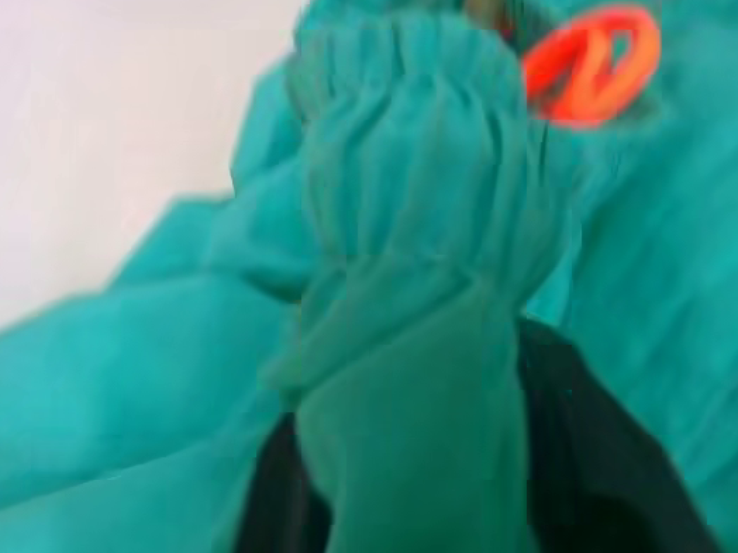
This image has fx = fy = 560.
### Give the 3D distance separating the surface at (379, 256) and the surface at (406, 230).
The estimated distance from the surface at (406, 230) to the surface at (379, 256) is 0.5 centimeters.

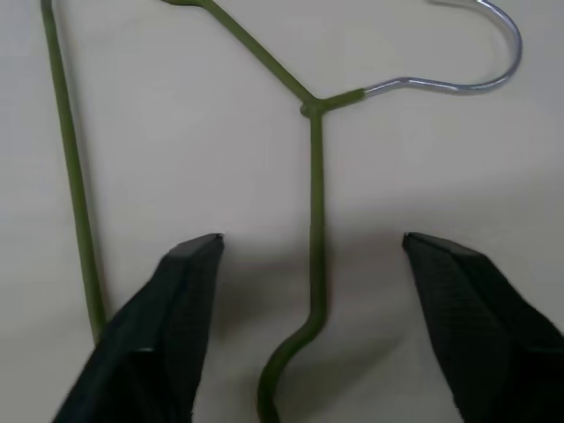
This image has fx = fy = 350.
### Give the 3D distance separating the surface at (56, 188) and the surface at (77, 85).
The estimated distance from the surface at (77, 85) to the surface at (56, 188) is 4.0 centimeters.

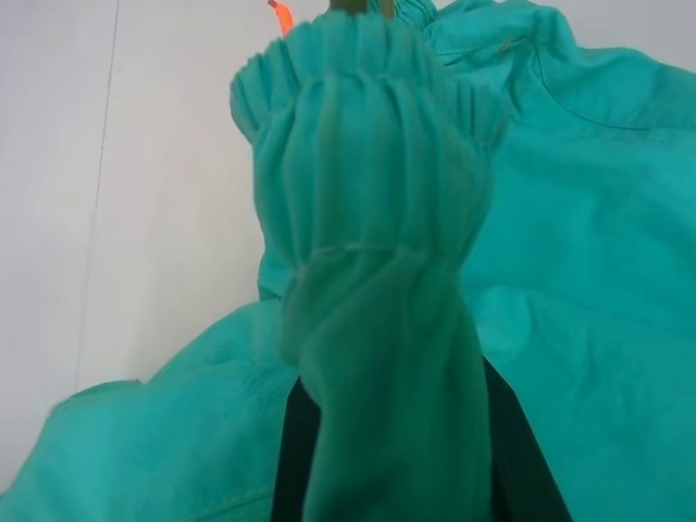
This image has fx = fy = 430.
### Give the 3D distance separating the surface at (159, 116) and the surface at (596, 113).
The estimated distance from the surface at (596, 113) to the surface at (159, 116) is 25.7 centimeters.

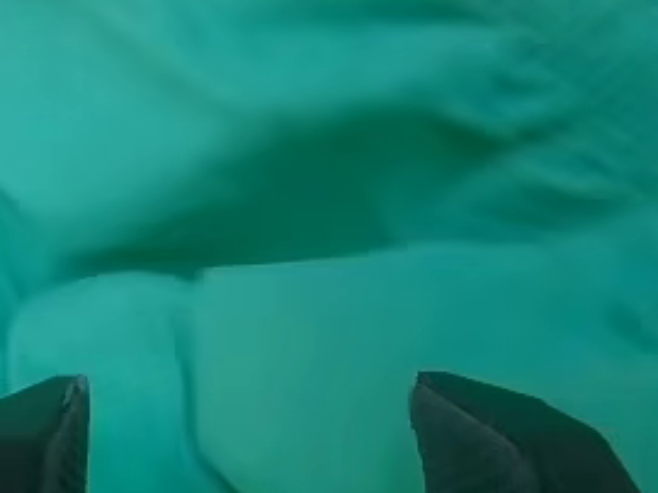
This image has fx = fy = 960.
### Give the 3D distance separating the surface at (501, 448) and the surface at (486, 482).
The estimated distance from the surface at (486, 482) to the surface at (501, 448) is 0.4 centimeters.

